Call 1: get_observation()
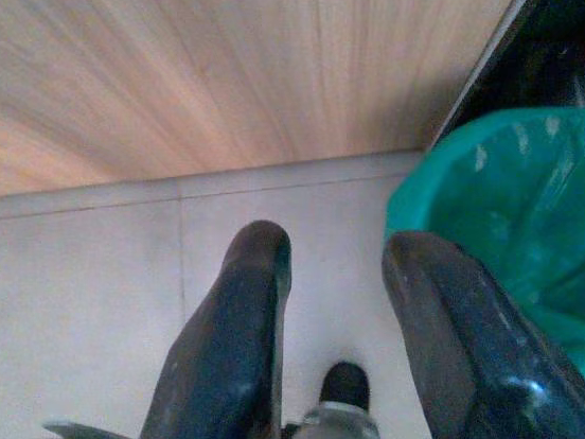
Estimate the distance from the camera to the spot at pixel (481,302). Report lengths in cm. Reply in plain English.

It's 6.6 centimeters away.

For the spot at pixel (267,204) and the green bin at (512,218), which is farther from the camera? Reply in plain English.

The spot at pixel (267,204).

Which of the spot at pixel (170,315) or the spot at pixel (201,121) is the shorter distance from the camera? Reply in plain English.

The spot at pixel (201,121), it seems.

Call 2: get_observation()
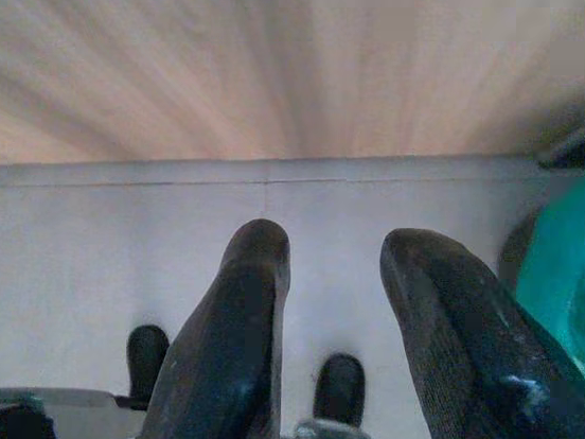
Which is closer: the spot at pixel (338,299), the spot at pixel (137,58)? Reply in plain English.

The spot at pixel (137,58), it seems.

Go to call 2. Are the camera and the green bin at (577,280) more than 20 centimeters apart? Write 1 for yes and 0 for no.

1

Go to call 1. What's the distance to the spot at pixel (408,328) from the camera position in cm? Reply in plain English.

The depth is 8.7 centimeters.

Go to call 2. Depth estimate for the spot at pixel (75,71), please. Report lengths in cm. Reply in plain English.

It's about 38.3 centimeters away.

